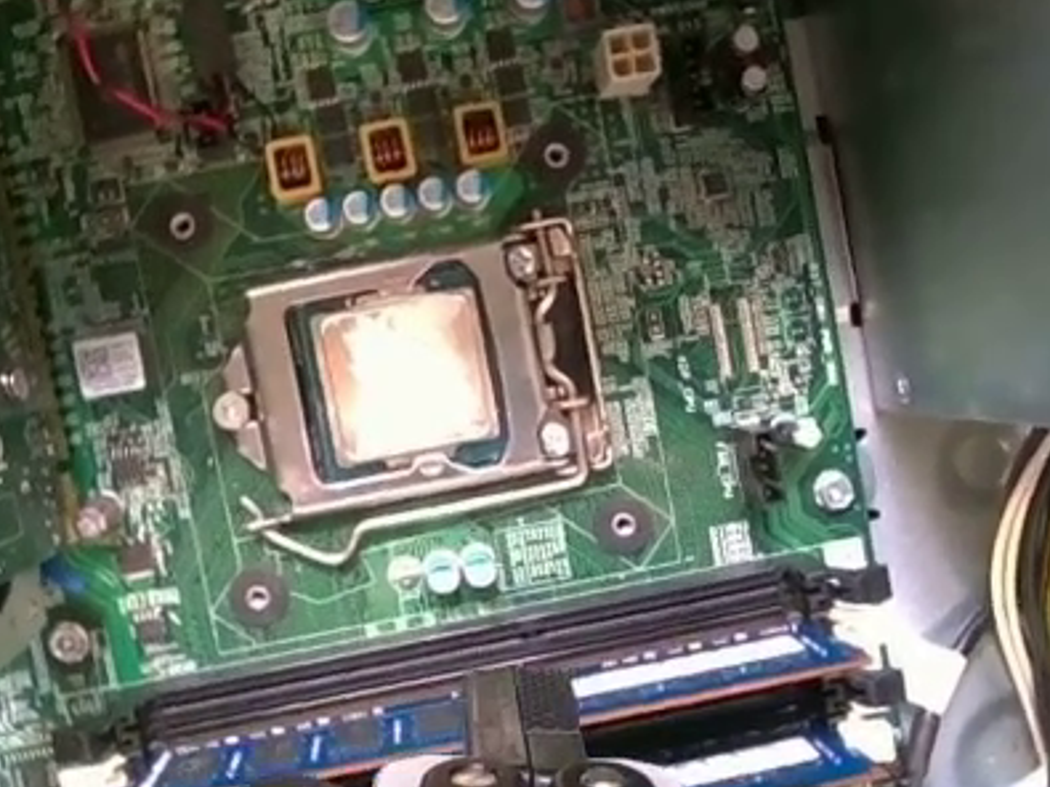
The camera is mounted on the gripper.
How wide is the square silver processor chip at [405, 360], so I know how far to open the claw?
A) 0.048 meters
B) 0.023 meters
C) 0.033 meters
C
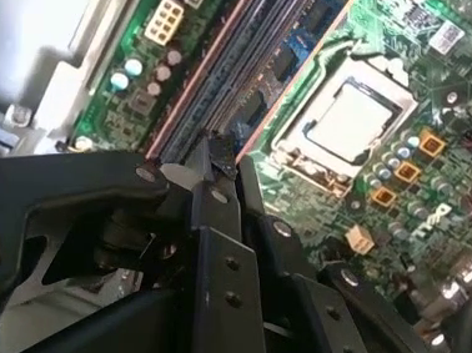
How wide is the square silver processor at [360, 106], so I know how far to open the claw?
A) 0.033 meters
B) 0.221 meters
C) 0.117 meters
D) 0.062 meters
D
